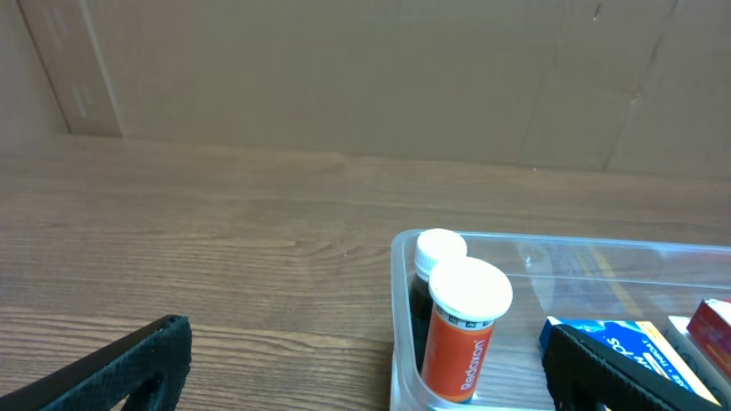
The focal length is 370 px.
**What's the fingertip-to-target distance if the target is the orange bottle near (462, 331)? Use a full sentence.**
The orange bottle near (462, 331) lies roughly 0.067 m from the fingertips.

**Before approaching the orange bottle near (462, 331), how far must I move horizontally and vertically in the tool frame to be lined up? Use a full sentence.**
To line the gripper up with the orange bottle near (462, 331) in its own frame, it should move 0.039 m right and 0.038 m down.

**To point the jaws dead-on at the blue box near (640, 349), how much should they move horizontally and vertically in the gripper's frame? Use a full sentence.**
In the gripper's frame, pointing the fingers straight at the blue box near (640, 349) calls for a shift of 0.193 m right and 0.132 m down.

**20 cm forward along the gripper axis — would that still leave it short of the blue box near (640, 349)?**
nope

